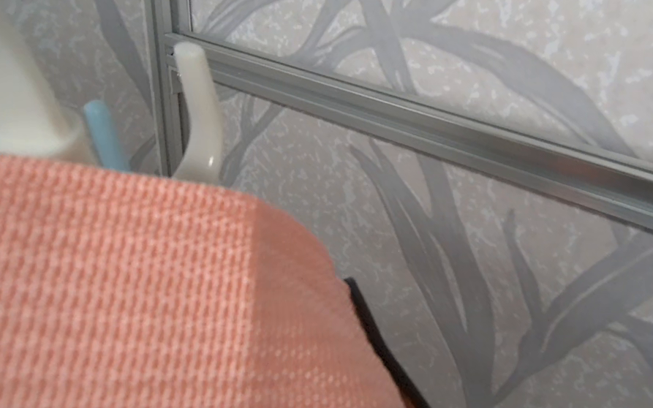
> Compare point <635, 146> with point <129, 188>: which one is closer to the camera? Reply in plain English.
Point <129, 188>.
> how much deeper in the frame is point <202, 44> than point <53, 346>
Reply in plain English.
By about 43.3 cm.
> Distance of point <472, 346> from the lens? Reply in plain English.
Around 45.3 cm.
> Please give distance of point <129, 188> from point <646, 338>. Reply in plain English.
approx 39.3 cm
